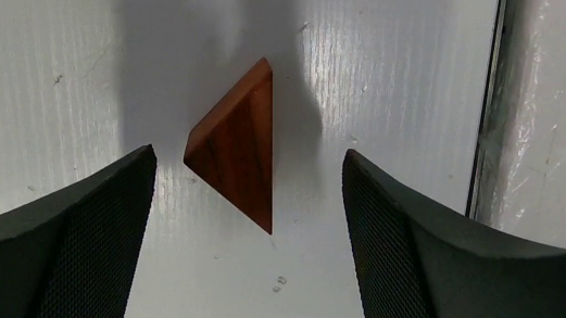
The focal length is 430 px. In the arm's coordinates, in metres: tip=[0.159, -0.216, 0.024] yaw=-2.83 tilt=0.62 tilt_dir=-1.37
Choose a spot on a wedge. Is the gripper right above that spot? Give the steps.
Wedge: pixel (238, 148)
Where the gripper would land: (246, 157)
Gap right in the picture ≈ -0.003 m
Gap up in the picture ≈ 0.006 m
Picture right, in the arm's axes = (cos(yaw), sin(yaw)) = (cos(-2.83), sin(-2.83)) = (-0.952, -0.307)
Picture up, in the arm's axes = (-sin(yaw), cos(yaw)) = (0.307, -0.952)
Move = gap right × picture right + gap up × picture up = -0.003 × (-0.952, -0.307) + 0.006 × (0.307, -0.952) = (0.005, -0.005) m
Target = tip + move = (0.159, -0.216) + (0.005, -0.005) = (0.164, -0.221) m
Length of the move = √(0.005² + (-0.005)²) = 0.007 m
Lined up (within 0.02 m)? 0.007 < 0.02, so yes
